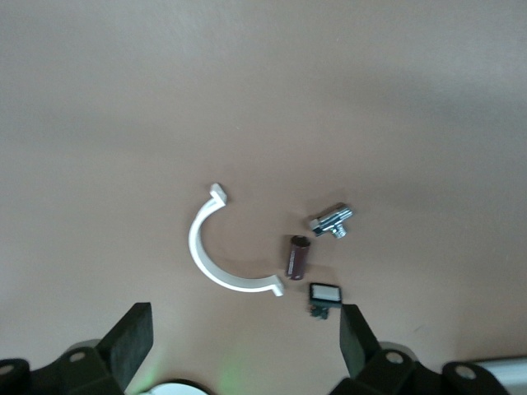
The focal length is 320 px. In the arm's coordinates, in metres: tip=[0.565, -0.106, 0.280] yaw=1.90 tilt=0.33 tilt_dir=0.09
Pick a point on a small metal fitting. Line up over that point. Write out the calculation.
Small metal fitting: at (330, 220)
Where the gripper would land: (274, 163)
Offset right in the image ~ 0.077 m
Offset up in the image ~ -0.076 m
Image right, in the arm's axes = (cos(yaw), sin(yaw)) = (cos(1.90), sin(1.90)) = (-0.323, 0.946)
Image up, in the arm's axes = (-sin(yaw), cos(yaw)) = (-0.946, -0.323)
Move = offset right * image right + offset up * image up = 0.077 * (-0.323, 0.946) + (-0.076) * (-0.946, -0.323) = (0.047, 0.097) m
Goal = tip + move = (0.565, -0.106) + (0.047, 0.097) = (0.612, -0.009) m
Distance to move = sqrt(0.047**2 + 0.097**2) = 0.108 m
Lined up before the move (within 0.02 m)? 0.108 >= 0.02, so no
